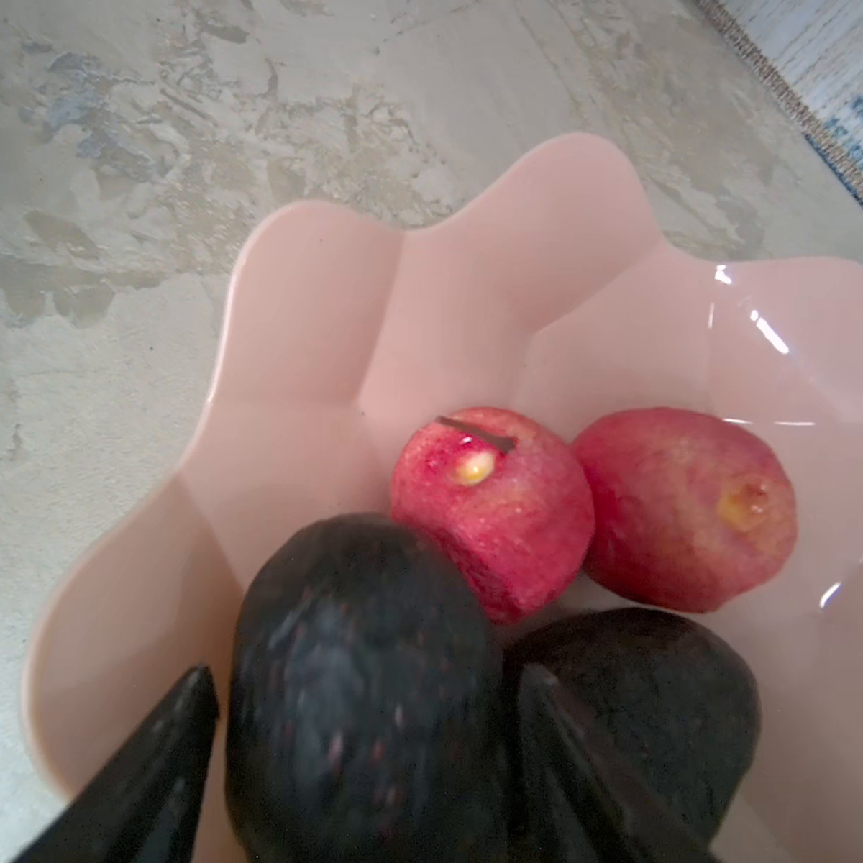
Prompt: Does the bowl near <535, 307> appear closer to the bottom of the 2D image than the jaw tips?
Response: No.

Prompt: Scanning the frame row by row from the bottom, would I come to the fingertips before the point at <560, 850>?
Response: No.

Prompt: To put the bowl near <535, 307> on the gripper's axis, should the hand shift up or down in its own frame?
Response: Up.

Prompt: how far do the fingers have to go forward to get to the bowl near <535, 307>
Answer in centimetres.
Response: 10.2 cm.

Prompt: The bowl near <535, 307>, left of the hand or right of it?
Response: Right.

